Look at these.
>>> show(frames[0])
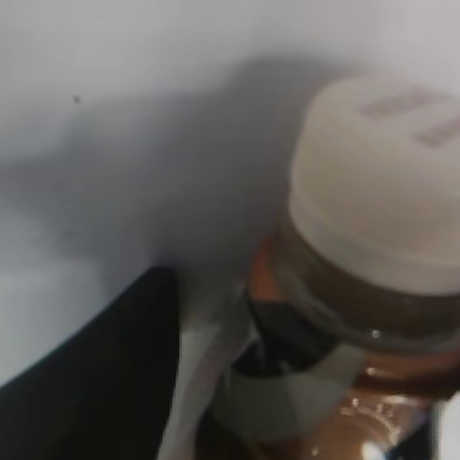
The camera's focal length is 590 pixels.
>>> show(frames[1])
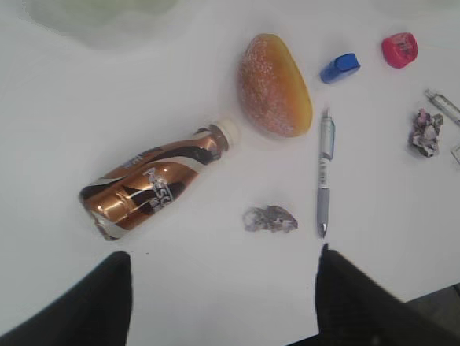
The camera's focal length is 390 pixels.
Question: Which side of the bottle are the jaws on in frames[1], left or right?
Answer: right

